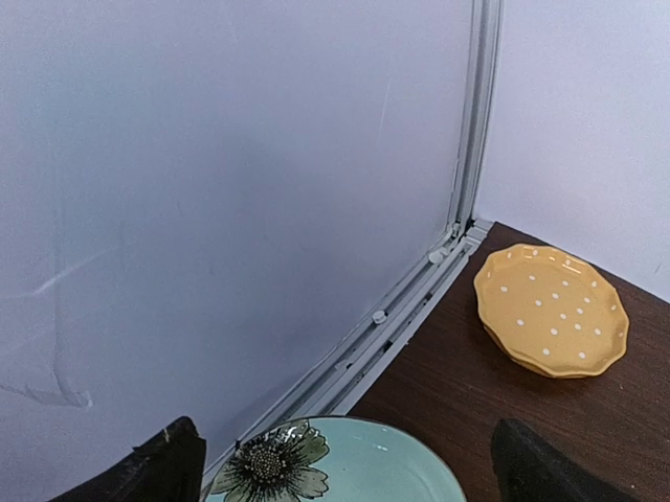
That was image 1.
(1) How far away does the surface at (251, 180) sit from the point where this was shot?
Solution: 20.3 centimeters
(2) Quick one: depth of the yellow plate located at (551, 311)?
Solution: 35.0 centimeters
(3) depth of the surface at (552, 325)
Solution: 33.4 centimeters
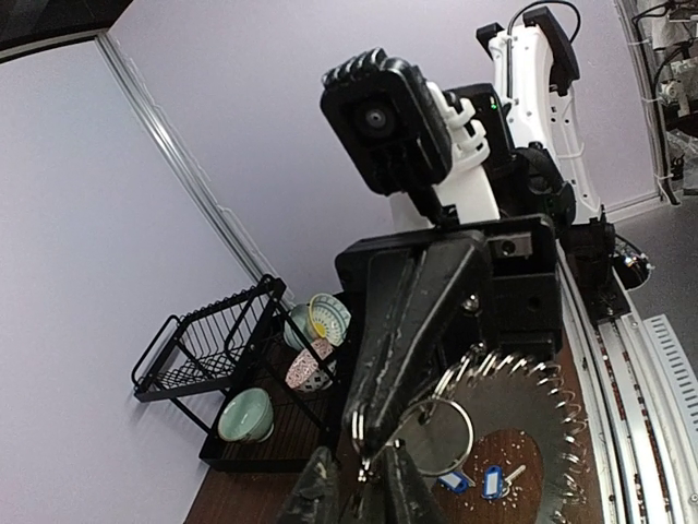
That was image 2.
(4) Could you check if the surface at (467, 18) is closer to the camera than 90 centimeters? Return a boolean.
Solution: true
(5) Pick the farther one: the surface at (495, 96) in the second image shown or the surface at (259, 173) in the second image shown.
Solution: the surface at (259, 173) in the second image shown
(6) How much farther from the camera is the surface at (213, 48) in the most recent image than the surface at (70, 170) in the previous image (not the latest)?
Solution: 53.1 centimeters
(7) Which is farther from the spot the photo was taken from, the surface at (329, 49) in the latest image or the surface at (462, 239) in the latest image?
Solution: the surface at (329, 49) in the latest image
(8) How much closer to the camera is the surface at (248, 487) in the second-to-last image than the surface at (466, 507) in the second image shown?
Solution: 15.2 centimeters
